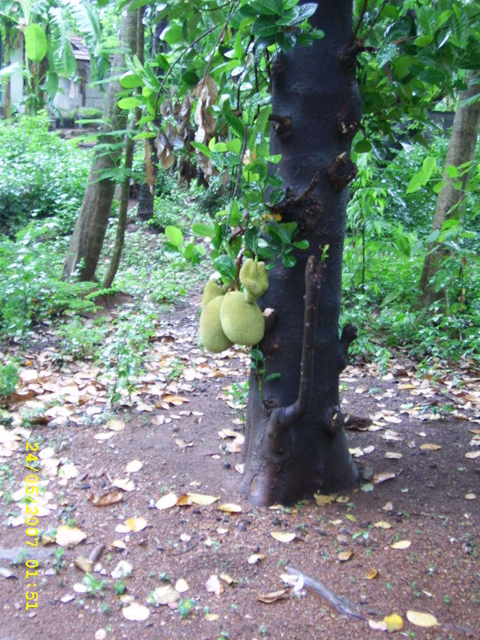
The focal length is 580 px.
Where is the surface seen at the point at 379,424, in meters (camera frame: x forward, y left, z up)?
(3.18, -0.77, -0.58)

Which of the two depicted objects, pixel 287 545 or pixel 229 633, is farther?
pixel 287 545

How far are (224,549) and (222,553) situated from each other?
22 millimetres

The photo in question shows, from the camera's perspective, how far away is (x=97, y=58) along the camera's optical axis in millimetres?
2963

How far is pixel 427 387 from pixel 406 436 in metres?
1.05

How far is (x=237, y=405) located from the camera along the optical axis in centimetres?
339

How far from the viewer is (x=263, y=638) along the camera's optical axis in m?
1.63

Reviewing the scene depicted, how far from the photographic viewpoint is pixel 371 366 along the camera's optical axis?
441cm

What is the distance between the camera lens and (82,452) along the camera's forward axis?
9.00 feet

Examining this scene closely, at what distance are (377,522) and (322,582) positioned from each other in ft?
1.46

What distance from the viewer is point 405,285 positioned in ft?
18.2

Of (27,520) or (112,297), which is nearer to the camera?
(27,520)

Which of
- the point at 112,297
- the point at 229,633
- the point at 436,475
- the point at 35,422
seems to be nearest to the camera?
the point at 229,633

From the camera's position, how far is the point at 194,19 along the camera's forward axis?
2.43m

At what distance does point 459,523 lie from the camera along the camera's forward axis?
2.19m

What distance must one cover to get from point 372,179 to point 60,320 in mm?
3080

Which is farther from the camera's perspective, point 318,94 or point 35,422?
point 35,422

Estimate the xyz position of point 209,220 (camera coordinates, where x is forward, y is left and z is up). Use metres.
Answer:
(7.96, 0.43, 1.38)

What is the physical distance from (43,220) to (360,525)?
710 cm

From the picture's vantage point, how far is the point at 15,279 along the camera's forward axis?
4.38m

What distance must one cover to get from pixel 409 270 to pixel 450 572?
414 cm

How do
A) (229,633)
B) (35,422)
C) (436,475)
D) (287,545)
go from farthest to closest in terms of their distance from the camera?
(35,422) → (436,475) → (287,545) → (229,633)

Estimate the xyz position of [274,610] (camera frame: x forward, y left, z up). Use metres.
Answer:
(1.73, -0.10, -0.87)
